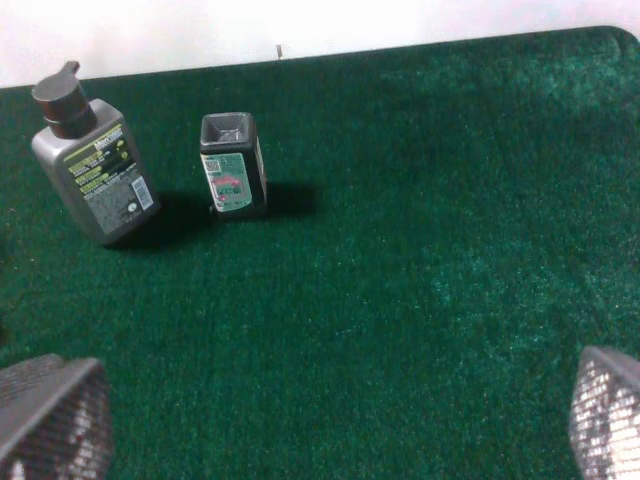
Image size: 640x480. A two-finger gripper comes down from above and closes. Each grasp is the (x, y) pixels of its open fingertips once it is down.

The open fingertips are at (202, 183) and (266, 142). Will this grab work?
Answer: Yes

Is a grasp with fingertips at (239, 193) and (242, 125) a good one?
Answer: Yes

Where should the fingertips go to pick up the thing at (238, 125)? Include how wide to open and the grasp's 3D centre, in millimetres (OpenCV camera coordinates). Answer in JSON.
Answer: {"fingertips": [[195, 161], [272, 154]], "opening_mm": 62, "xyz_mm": [-68, -69, 486]}

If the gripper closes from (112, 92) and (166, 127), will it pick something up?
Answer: No

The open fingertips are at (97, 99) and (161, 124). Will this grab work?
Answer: No

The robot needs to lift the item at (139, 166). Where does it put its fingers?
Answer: [[19, 148], [122, 96]]

